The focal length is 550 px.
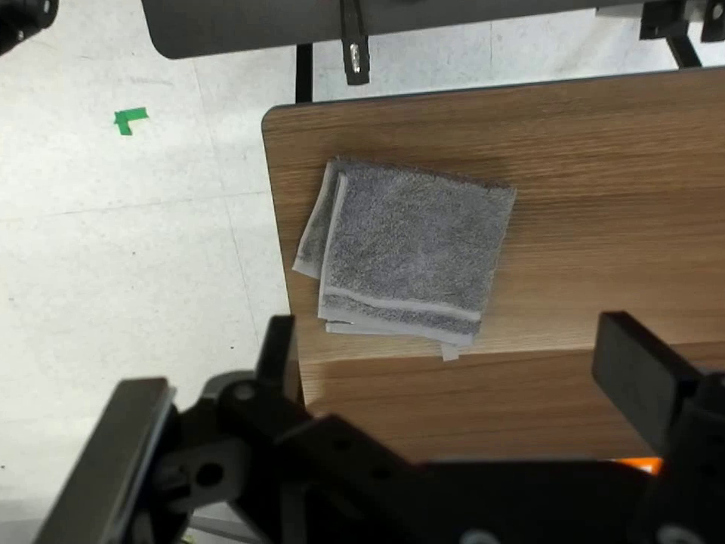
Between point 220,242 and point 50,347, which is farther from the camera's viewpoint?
point 50,347

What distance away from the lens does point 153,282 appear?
141.4 cm

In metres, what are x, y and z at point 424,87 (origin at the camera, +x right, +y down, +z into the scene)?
(0.128, -0.382, 1.149)

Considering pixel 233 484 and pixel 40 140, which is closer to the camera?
pixel 233 484

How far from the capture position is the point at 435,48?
43.87 inches

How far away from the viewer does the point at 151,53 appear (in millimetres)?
1160

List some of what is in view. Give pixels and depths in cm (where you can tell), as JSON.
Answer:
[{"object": "small pale tag", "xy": [450, 353], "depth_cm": 56.5}, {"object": "paler band", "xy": [405, 304]}, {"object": "floor", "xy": [61, 302], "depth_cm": 144.4}, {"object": "wooden bench", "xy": [664, 227], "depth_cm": 53.1}]

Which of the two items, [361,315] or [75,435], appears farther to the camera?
[75,435]

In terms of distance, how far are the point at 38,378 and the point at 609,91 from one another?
162.7cm

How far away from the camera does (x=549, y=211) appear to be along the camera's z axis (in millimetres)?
527

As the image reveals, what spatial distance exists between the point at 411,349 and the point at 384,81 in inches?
28.63

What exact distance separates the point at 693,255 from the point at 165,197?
3.648 ft

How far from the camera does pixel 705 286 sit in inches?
22.02

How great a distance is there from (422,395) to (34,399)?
4.653ft

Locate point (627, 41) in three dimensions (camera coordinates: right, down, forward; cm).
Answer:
(52.2, -45.6, 110.2)

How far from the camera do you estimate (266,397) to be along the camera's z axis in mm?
112

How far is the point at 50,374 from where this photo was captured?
155.0 cm

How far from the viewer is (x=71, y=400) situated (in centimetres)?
159.5
